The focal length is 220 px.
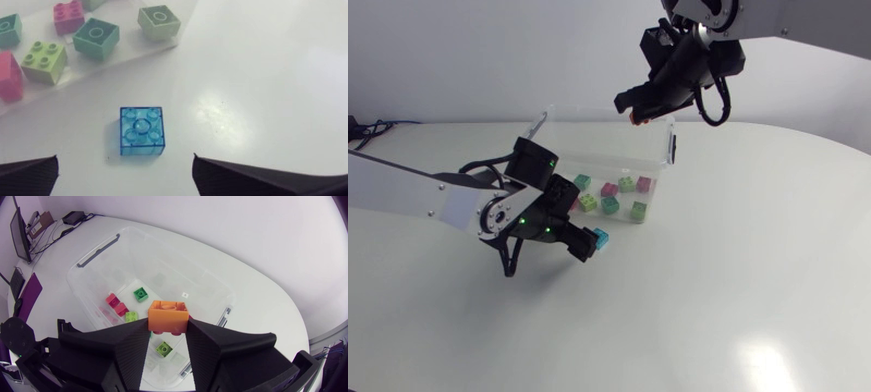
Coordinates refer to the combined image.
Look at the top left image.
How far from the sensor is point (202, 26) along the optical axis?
25.5cm

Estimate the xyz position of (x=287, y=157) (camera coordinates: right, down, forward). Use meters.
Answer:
(0.110, 0.053, 0.188)

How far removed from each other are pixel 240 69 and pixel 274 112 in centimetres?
5.7

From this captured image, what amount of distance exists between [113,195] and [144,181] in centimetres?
2.4

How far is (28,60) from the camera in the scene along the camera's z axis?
12.7 centimetres

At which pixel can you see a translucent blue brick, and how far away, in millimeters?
[142, 131], 155 millimeters

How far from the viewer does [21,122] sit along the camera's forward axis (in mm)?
154

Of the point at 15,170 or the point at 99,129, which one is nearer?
the point at 15,170

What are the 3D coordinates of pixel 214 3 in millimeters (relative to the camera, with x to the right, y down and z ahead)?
(60, -128, 287)

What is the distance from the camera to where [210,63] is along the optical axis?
8.86 inches

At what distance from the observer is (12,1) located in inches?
3.30

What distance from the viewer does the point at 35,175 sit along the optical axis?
0.073 meters

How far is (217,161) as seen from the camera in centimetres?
9.0

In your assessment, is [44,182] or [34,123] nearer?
[44,182]

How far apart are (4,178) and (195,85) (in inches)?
6.87

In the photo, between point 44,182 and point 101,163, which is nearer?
point 44,182

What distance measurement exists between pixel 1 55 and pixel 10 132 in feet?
0.246

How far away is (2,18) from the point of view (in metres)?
0.087
